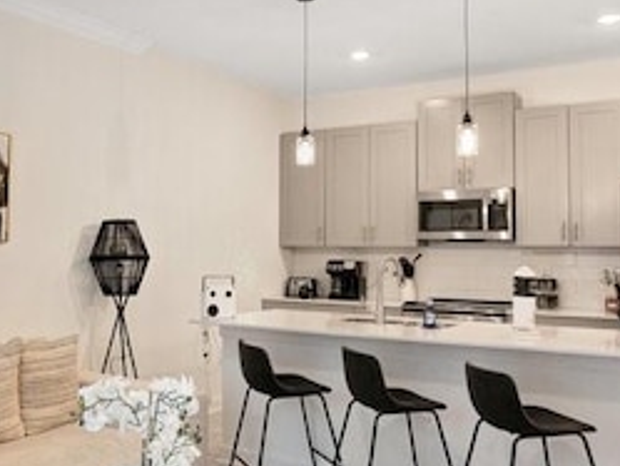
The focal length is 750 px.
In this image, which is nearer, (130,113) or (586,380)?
(586,380)

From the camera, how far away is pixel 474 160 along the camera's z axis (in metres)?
6.13

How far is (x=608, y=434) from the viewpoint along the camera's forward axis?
3881 millimetres

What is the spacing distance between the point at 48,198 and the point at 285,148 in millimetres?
2998

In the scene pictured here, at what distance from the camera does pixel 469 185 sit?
20.0 ft

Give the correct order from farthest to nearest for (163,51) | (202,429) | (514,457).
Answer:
(163,51) → (202,429) → (514,457)

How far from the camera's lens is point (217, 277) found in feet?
19.3

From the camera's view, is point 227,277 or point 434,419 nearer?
point 434,419

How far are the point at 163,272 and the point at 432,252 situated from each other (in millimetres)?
2338

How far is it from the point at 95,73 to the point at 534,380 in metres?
3.13

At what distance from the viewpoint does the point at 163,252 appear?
17.6 ft

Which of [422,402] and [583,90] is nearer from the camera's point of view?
[422,402]

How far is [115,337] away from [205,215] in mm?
1374

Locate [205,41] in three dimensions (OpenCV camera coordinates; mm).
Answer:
(-753, -1347, 5204)

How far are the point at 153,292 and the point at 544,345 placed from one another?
2.67 meters

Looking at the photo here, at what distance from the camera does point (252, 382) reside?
4.20 meters

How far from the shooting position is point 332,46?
541 cm

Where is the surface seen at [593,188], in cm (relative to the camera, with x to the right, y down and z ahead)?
(193, -32, 573)

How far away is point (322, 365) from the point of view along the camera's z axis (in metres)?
4.61

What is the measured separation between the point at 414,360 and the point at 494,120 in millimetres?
2468

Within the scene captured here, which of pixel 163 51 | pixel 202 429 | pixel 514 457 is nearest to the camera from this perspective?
pixel 514 457

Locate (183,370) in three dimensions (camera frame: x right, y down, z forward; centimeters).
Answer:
(-98, 103, 559)

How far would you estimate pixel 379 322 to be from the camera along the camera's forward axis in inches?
184
